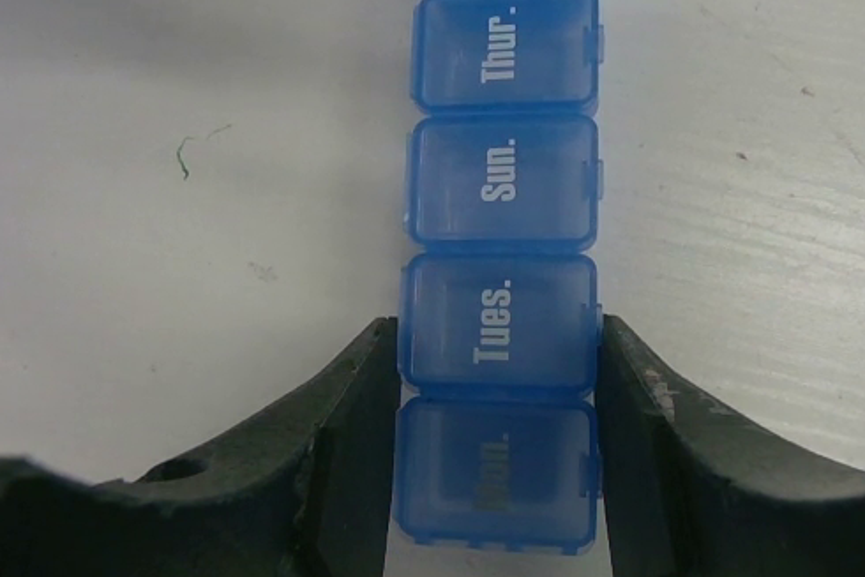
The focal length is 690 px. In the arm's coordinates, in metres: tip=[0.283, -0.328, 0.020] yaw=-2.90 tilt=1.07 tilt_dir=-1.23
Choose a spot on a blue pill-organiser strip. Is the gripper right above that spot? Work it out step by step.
Blue pill-organiser strip: pixel (502, 182)
Spot straight below the gripper: (497, 331)
Error right in the picture ≈ 0.004 m
Error up in the picture ≈ 0.029 m
Picture right, in the arm's axes = (cos(yaw), sin(yaw)) = (cos(-2.90), sin(-2.90)) = (-0.971, -0.239)
Picture up, in the arm's axes = (-sin(yaw), cos(yaw)) = (0.239, -0.971)
Move = error right · picture right + error up · picture up = 0.004 · (-0.971, -0.239) + 0.029 · (0.239, -0.971) = (0.003, -0.029) m
New position = tip + move = (0.283, -0.328) + (0.003, -0.029) = (0.286, -0.357) m
Distance to move = √(0.003² + (-0.029)²) = 0.029 m
Lined up (within 0.02 m)? 0.029 ≥ 0.02, so no
